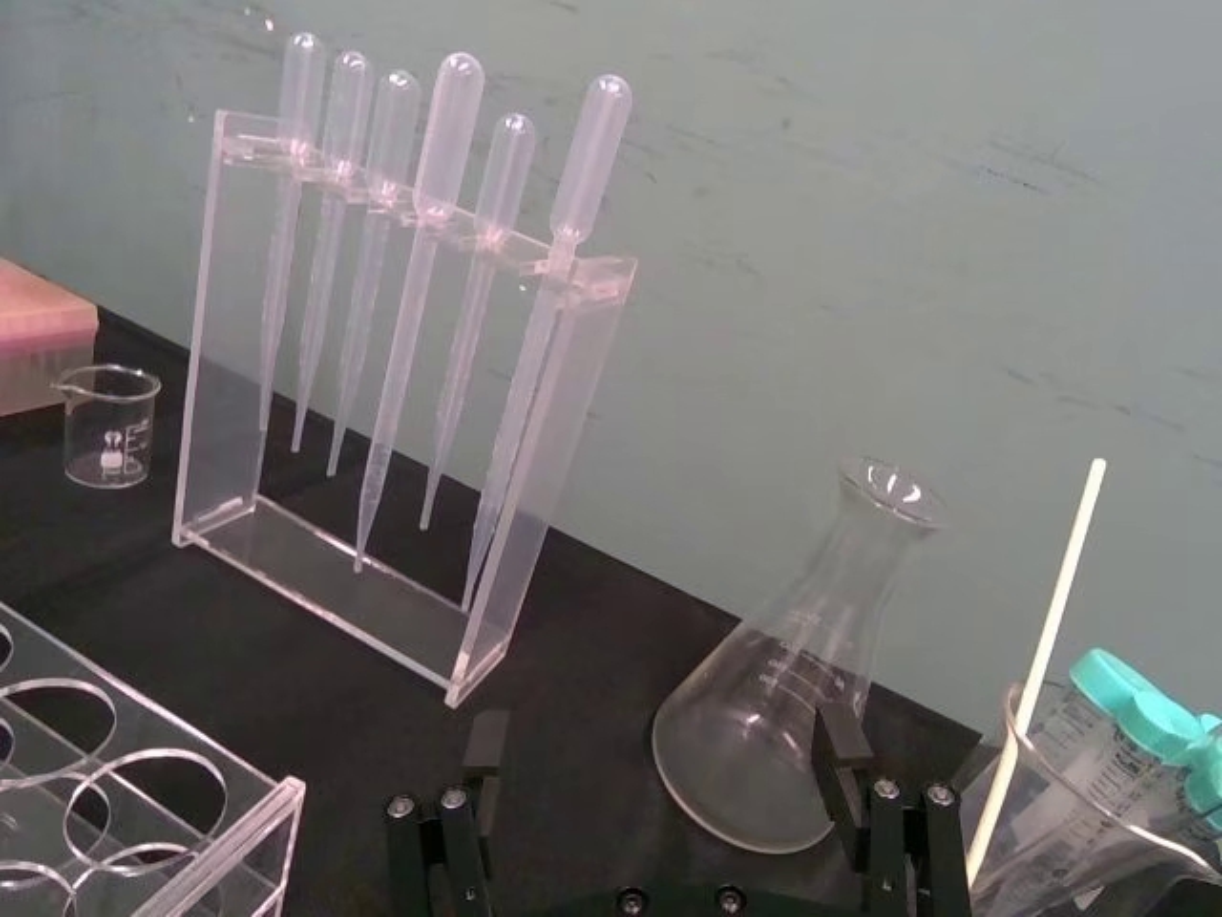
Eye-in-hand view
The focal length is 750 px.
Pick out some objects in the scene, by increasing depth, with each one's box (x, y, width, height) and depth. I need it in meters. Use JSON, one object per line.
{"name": "plastic transfer pipette", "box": [462, 75, 170, 534], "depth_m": 0.230}
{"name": "plastic transfer pipette", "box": [420, 113, 115, 416], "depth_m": 0.235}
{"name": "plastic transfer pipette", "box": [353, 53, 130, 518], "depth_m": 0.235}
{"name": "plastic transfer pipette", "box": [327, 71, 93, 405], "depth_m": 0.245}
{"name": "large glass beaker", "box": [957, 684, 265, 233], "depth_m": 0.254}
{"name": "small glass beaker", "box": [960, 684, 262, 233], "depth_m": 0.257}
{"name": "plastic transfer pipette", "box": [260, 32, 65, 400], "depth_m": 0.262}
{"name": "plastic transfer pipette", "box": [292, 50, 80, 403], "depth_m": 0.263}
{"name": "glass erlenmeyer flask", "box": [653, 458, 288, 396], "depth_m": 0.288}
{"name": "small glass beaker", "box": [53, 365, 107, 124], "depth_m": 0.345}
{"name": "clear acrylic pipette rack", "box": [174, 111, 462, 596], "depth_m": 0.352}

